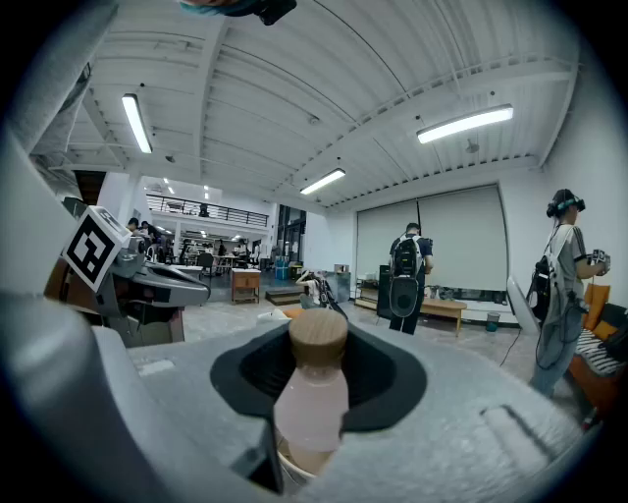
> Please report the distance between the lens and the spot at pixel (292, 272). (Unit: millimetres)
about 5631mm
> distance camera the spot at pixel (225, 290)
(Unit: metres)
about 3.009m
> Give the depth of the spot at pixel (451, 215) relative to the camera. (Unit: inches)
about 93.7in
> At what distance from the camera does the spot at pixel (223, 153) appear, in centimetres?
about 212.6cm
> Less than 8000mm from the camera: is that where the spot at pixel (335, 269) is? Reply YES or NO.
YES
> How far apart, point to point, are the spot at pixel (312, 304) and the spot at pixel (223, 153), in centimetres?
about 321.1cm
